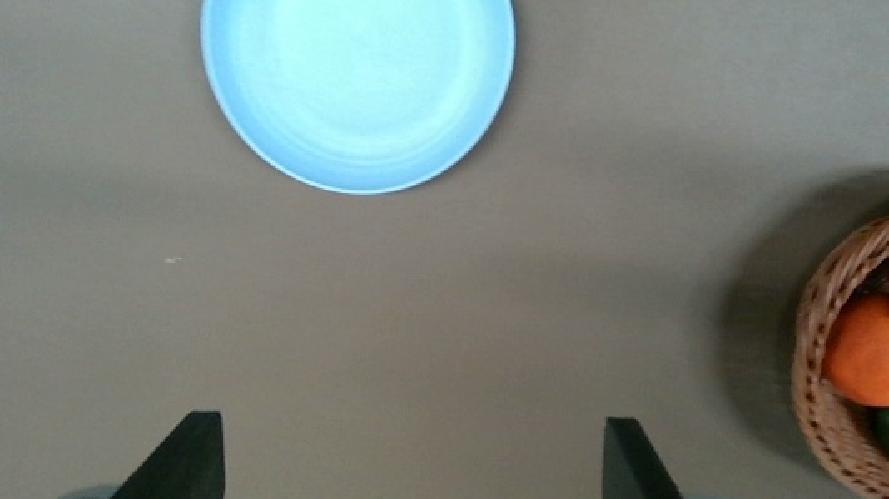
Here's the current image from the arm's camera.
If I wanted my jaws lined up with the basket at <836, 428>, how far would I slide sideways, in cm? 28.2 to the right
Could you tell me the side and height adjustment to line the gripper up with the blue plate at <358, 29>, in cm? 5.4 to the left and 15.9 up
How much further along its pointing direction must the tool tip go to reach the level of the basket at <836, 428>, in cm? Just the number. 28.4
How deep is the blue plate at <358, 29> relative to the fingertips, in the gripper's pointing direction, in cm? Just the number. 27.8
